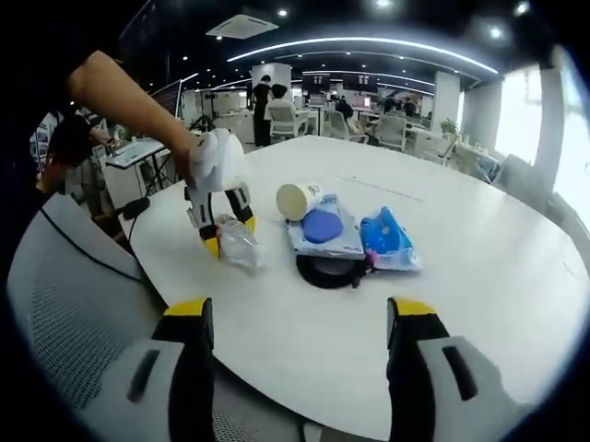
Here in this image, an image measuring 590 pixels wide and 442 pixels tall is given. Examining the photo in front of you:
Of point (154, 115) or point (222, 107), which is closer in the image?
point (154, 115)

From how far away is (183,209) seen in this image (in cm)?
44.2

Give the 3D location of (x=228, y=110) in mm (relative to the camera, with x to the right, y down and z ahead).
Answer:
(-2073, -3125, 4830)

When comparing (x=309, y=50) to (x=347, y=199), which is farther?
(x=309, y=50)

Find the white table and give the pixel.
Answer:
(516, 267)

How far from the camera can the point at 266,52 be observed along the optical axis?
13.152 ft

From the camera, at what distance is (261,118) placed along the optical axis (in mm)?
3342

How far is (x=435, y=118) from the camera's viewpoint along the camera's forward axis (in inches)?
149.63

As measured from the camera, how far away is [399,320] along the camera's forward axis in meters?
0.08

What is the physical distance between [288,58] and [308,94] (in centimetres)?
274.3

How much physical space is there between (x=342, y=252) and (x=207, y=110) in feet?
20.20

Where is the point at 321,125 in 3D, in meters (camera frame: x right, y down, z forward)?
(0.439, -1.779, 3.507)

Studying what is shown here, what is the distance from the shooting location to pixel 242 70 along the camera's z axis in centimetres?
451.4

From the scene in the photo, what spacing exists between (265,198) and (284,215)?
0.13 metres

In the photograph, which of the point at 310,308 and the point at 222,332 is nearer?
the point at 222,332

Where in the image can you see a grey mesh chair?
(70, 304)

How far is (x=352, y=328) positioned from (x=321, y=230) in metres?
0.17

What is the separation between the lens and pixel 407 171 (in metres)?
0.69

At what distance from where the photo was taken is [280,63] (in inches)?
181.85
